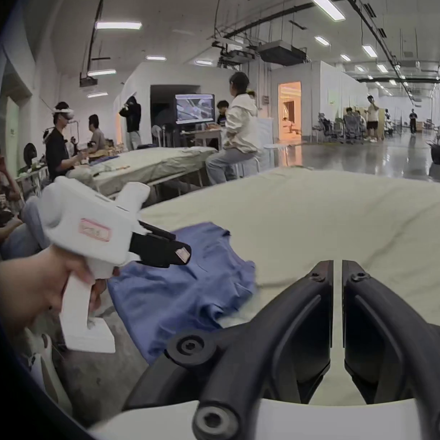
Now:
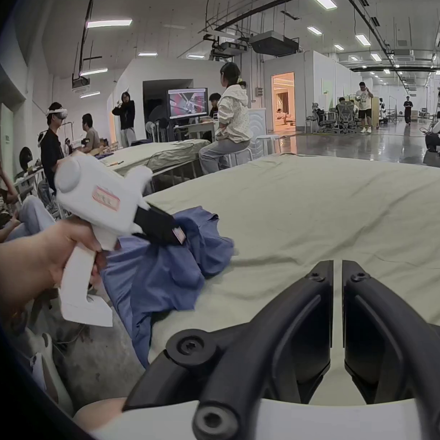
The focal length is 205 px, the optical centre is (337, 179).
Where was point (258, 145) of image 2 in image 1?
[265, 154]
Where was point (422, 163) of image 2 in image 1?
[428, 176]
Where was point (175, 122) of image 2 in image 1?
[182, 128]
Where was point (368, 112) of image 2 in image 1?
[375, 124]
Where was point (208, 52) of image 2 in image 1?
[216, 59]
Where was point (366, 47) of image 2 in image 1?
[372, 58]
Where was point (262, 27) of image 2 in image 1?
[270, 36]
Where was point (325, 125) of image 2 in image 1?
[331, 135]
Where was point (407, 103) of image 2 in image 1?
[413, 115]
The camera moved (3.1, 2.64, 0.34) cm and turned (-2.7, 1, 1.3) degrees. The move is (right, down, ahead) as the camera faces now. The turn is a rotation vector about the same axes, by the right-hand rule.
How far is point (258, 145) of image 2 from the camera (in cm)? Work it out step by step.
In image 1: (265, 154)
Lens distortion: small
Without the rotation = (265, 154) rotated by (2.7, -1, -1.3) degrees = (260, 146)
Shift in x = 260 − 258 = 2 px, too small to triangulate
Depth ≈ 282.7 cm
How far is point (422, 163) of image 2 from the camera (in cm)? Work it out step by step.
In image 1: (428, 176)
Lens distortion: too large to triangulate
Depth ≈ 307.4 cm
